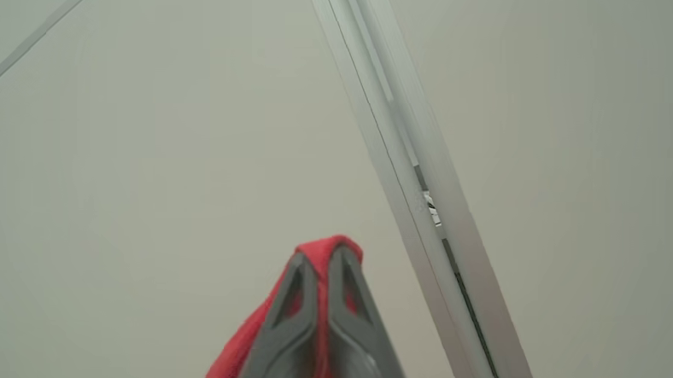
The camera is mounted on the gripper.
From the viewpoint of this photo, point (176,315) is 51.0 centimetres away.
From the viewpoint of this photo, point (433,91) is 41.9 centimetres away.
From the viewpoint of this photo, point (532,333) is 40.6 centimetres away.
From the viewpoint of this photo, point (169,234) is 50.7 centimetres away.
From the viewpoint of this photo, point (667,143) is 36.5 centimetres away.
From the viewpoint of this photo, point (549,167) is 39.5 centimetres away.
